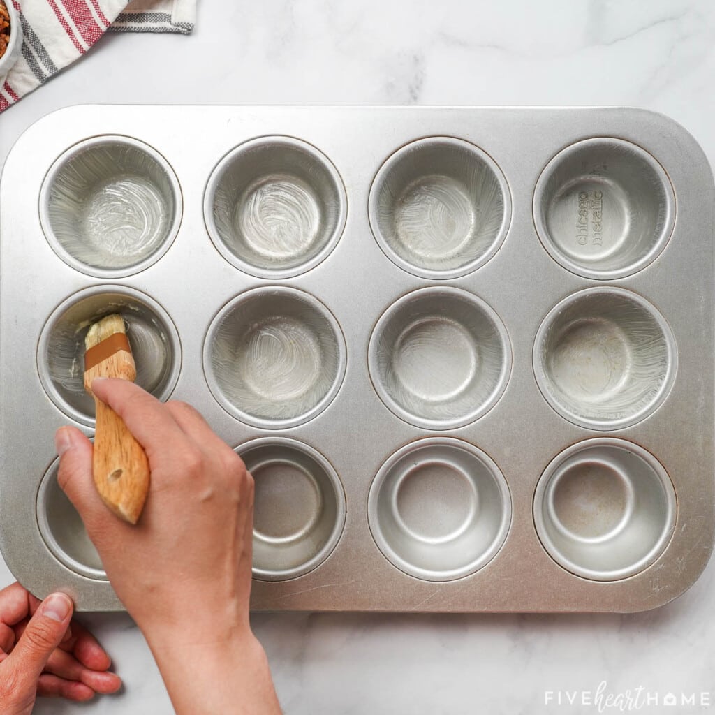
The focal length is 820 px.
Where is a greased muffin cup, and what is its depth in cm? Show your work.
Pixel: (111, 207)
Edge pixels: (48, 238), (174, 174)
Size in pixels = √((174 − 48)² + (238 − 174)²) = 141 px
Physical size ≈ 7.8 cm
Depth = focal length × physical size / size in pixels = 820 × 7.8 / 141 = 45.4 cm
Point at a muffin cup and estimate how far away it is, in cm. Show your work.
Pixel: (71, 345)
Edge pixels: (37, 365), (174, 327)
Size in pixels = √((174 − 37)² + (365 − 327)²) = 142 px
Physical size ≈ 7.7 cm
Depth = focal length × physical size / size in pixels = 820 × 7.7 / 142 = 44.5 cm
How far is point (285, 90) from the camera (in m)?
0.47
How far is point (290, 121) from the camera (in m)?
0.44
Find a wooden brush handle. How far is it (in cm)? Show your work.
Pixel: (119, 466)
Edge pixels: (96, 396), (133, 523)
Size in pixels = √((133 − 96)² + (523 − 396)²) = 132 px
Physical size ≈ 5.7 cm
Depth = focal length × physical size / size in pixels = 820 × 5.7 / 132 = 35.4 cm
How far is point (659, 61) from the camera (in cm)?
47.9
